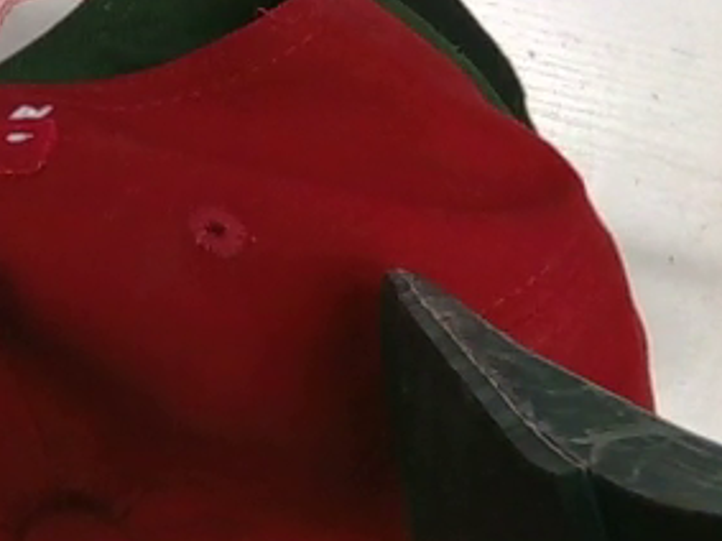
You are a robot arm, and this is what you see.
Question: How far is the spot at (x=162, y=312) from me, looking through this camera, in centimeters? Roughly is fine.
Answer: 15

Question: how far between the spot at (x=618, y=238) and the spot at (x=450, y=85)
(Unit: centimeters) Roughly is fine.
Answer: 29

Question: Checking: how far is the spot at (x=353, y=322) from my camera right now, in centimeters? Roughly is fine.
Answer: 16

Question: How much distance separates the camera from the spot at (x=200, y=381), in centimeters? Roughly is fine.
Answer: 16

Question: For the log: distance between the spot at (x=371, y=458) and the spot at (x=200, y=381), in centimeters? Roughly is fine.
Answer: 3

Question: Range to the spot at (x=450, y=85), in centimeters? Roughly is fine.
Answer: 18

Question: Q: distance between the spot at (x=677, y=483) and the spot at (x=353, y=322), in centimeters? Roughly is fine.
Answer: 9

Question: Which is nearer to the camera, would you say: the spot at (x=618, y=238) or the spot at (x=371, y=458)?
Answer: spot at (x=371, y=458)

